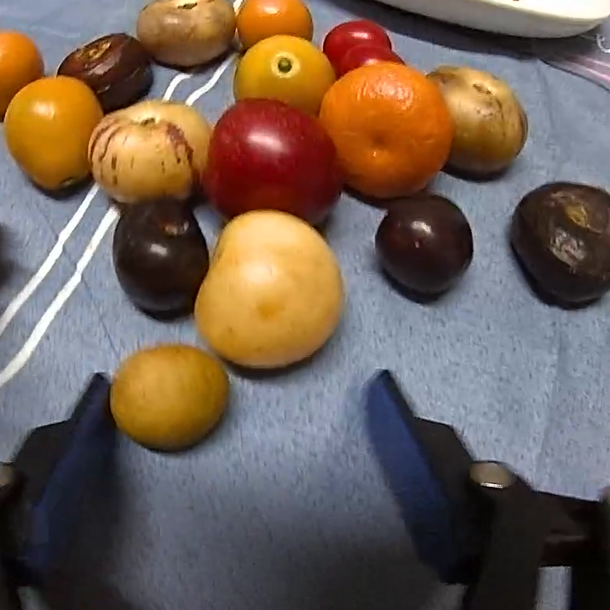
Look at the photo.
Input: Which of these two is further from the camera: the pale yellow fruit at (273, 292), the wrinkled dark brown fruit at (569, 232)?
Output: The wrinkled dark brown fruit is the more distant one.
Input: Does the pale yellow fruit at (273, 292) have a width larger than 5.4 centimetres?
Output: no
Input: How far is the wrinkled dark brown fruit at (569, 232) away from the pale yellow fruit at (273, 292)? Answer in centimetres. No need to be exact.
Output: 10 centimetres
